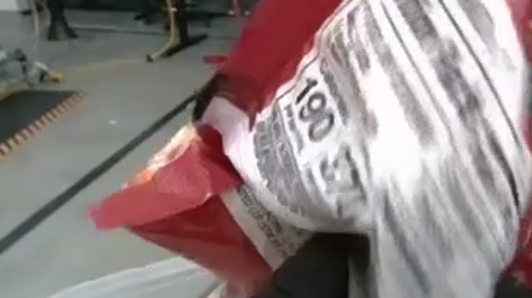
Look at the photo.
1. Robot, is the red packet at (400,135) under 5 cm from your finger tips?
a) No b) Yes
b)
